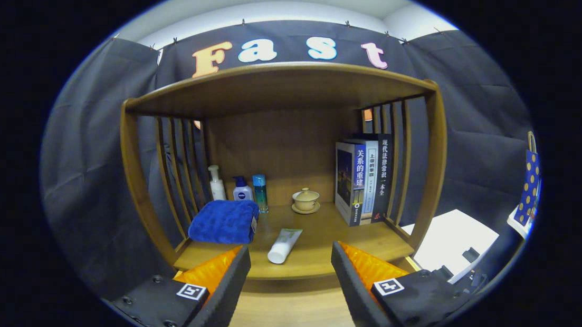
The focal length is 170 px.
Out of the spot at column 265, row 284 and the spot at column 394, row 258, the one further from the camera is the spot at column 265, row 284.
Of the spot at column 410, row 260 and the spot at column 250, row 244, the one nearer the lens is the spot at column 410, row 260.
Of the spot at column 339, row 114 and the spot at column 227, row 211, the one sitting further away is the spot at column 339, row 114.
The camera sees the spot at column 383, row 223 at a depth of 42.0 centimetres.
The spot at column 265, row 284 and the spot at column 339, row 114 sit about 65.4 centimetres from each other.
